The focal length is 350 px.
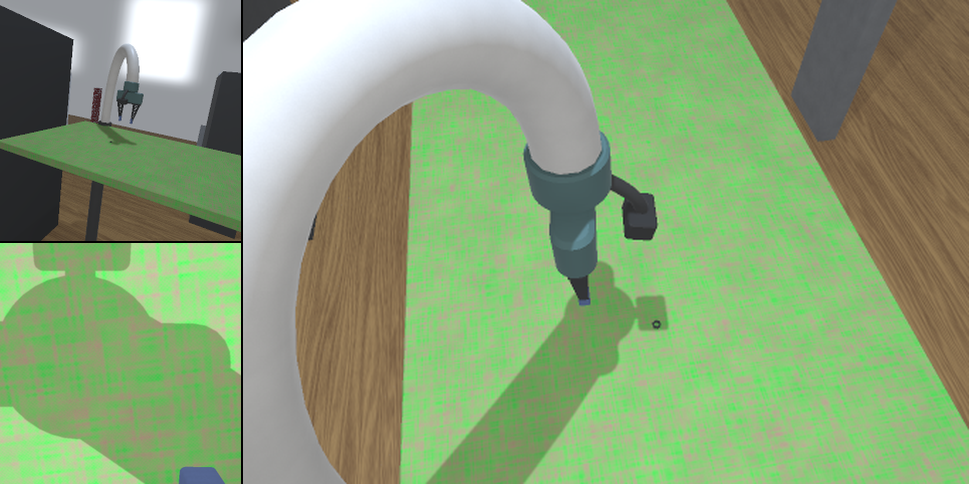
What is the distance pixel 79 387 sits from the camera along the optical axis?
19.3 cm

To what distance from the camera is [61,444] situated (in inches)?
7.83

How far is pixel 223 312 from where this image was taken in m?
0.192

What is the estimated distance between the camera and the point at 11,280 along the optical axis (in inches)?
6.96

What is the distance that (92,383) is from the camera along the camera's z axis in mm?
193

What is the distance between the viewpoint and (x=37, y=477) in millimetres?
201

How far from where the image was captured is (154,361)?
0.636ft

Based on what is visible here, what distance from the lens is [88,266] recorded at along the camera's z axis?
18.0cm
